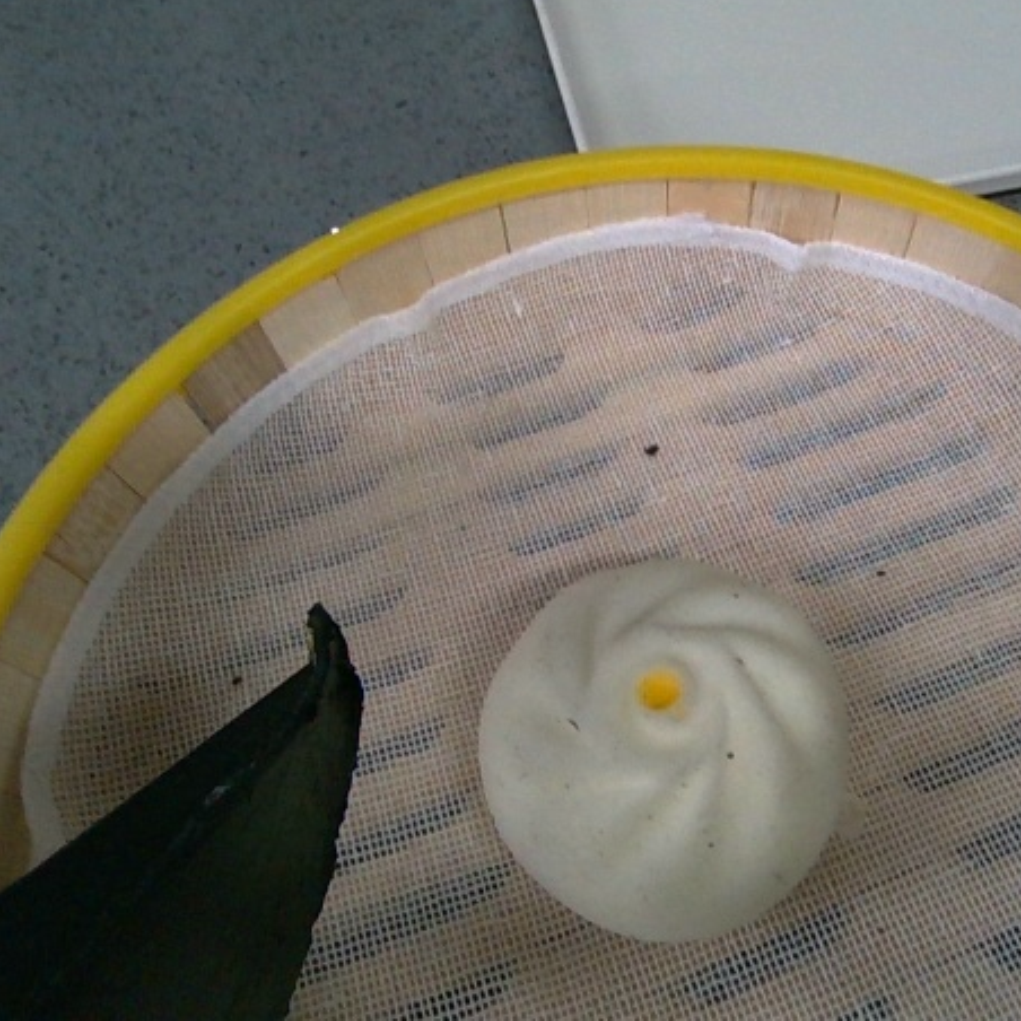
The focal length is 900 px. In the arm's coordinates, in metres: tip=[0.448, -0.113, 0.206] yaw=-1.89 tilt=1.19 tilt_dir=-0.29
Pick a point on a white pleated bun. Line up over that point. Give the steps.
White pleated bun: at (665, 748)
Going straight down, the gripper lands at: (721, 766)
Offset right in the image ≈ -0.007 m
Offset up in the image ≈ 0.003 m
Image right, in the arm's axes = (cos(yaw), sin(yaw)) = (cos(-1.89), sin(-1.89)) = (-0.314, -0.949)
Image up, in the arm's axes = (-sin(yaw), cos(yaw)) = (0.949, -0.314)
Move = offset right * image right + offset up * image up = -0.007 * (-0.314, -0.949) + 0.003 * (0.949, -0.314) = (0.005, 0.006) m
Target = tip + move = (0.448, -0.113) + (0.005, 0.006) = (0.453, -0.107) m
Length of the move = sqrt(0.005^2 + 0.006^2) = 0.008 m
Already lined up (within 0.02 m)? 0.008 < 0.02, so yes
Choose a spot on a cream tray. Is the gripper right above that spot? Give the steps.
Cream tray: at (943, 48)
Going straight down, the gripper lands at: (721, 766)
Offset right in the image ≈ 0.087 m
Offset up in the image ≈ 0.264 m
Image right, in the arm's axes = (cos(yaw), sin(yaw)) = (cos(-1.89), sin(-1.89)) = (-0.314, -0.949)
Image up, in the arm's axes = (-sin(yaw), cos(yaw)) = (0.949, -0.314)
Move = offset right * image right + offset up * image up = 0.087 * (-0.314, -0.949) + 0.264 * (0.949, -0.314) = (0.223, -0.165) m
Target = tip + move = (0.448, -0.113) + (0.223, -0.165) = (0.671, -0.278) m
Length of the move = sqrt(0.223^2 + (-0.165)^2) = 0.277 m
Lined up (within 0.02 m)? 0.277 >= 0.02, so no
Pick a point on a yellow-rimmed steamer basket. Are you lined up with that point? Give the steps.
Yellow-rimmed steamer basket: at (197, 333)
Going straight down, the gripper lands at: (721, 766)
Offset right in the image ≈ -0.090 m
Offset up in the image ≈ 0.074 m
Image right, in the arm's axes = (cos(yaw), sin(yaw)) = (cos(-1.89), sin(-1.89)) = (-0.314, -0.949)
Image up, in the arm's axes = (-sin(yaw), cos(yaw)) = (0.949, -0.314)
Move = offset right * image right + offset up * image up = -0.090 * (-0.314, -0.949) + 0.074 * (0.949, -0.314) = (0.098, 0.062) m
Target = tip + move = (0.448, -0.113) + (0.098, 0.062) = (0.546, -0.051) m
Length of the move = sqrt(0.098^2 + 0.062^2) = 0.116 m
Lined up (within 0.02 m)? 0.116 >= 0.02, so no
